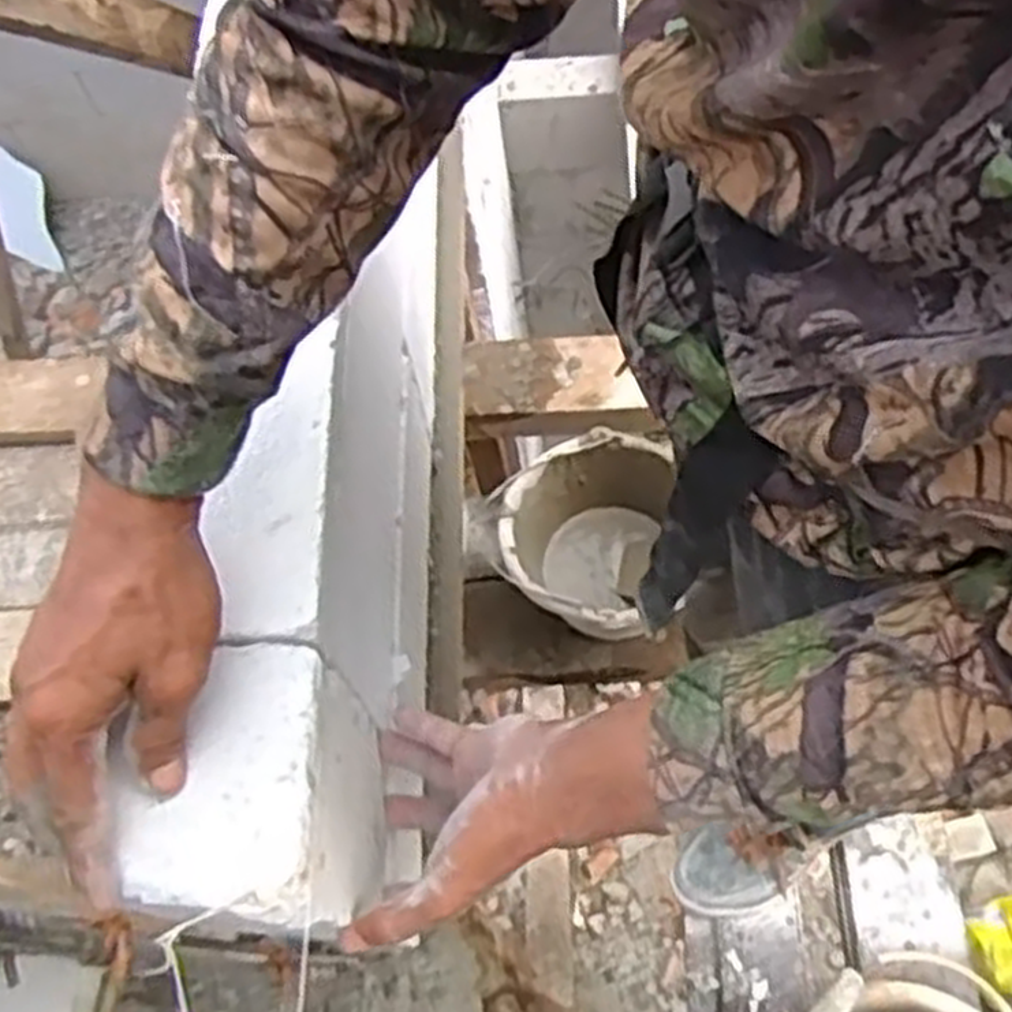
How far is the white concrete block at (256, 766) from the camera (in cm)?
50.8
